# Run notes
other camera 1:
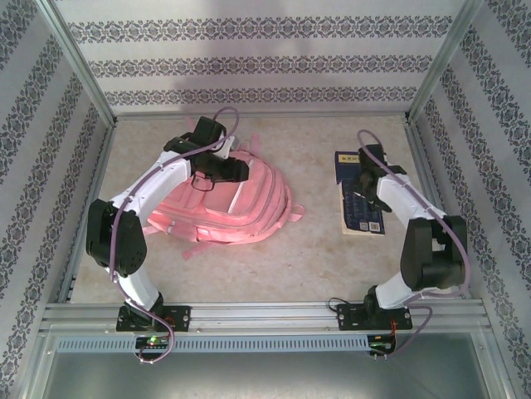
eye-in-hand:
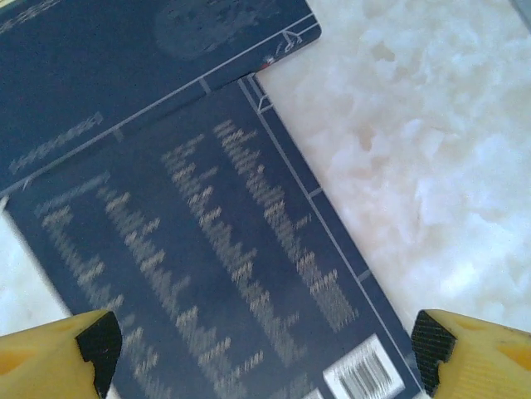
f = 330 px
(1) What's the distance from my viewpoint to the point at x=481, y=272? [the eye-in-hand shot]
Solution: That's 0.180 m.
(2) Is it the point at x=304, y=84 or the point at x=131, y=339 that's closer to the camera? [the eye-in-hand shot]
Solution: Looks like the point at x=131, y=339.
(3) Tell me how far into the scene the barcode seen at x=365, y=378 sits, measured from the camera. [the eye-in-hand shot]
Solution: Estimated at 0.162 m.
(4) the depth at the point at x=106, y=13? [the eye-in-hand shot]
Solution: 0.161 m.
